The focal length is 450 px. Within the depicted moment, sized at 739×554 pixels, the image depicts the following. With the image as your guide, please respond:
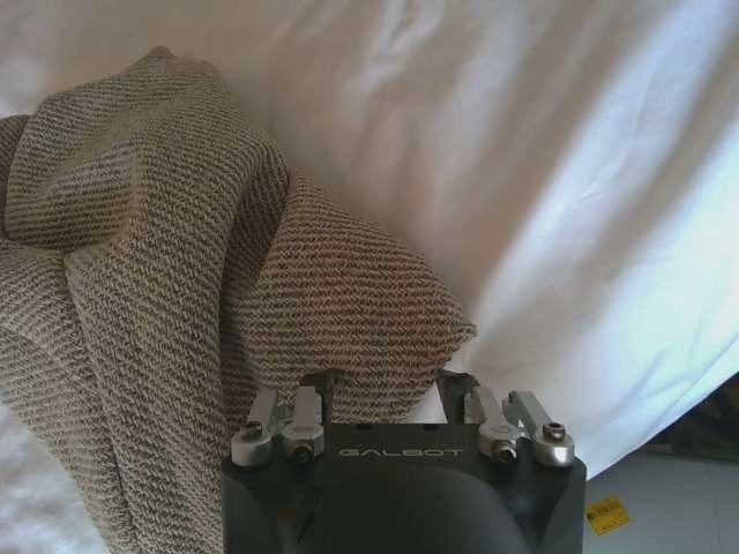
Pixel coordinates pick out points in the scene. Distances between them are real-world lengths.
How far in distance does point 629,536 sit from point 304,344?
463 millimetres

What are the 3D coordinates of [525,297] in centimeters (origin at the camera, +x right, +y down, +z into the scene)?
(8.1, 0.9, 22.8)

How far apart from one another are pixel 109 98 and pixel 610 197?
1.106ft

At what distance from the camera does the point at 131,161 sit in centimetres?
26.2

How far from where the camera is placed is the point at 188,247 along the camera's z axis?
22.5 cm

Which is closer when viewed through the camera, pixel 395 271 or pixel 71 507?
pixel 395 271

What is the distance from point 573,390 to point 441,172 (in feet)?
0.449

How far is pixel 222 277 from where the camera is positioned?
23.6cm

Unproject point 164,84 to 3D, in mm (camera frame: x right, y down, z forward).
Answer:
(-143, -140, 323)

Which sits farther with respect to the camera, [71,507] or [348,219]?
[71,507]

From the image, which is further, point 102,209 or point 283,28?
point 283,28

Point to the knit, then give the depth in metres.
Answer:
(348, 312), 0.217 metres

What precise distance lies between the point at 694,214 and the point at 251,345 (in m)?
0.213

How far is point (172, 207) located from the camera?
23.3 cm

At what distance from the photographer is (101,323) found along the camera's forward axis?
0.222 metres

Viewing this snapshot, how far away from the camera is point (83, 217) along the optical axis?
292 millimetres

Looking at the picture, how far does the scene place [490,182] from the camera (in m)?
0.242

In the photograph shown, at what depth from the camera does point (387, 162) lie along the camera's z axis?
281 mm
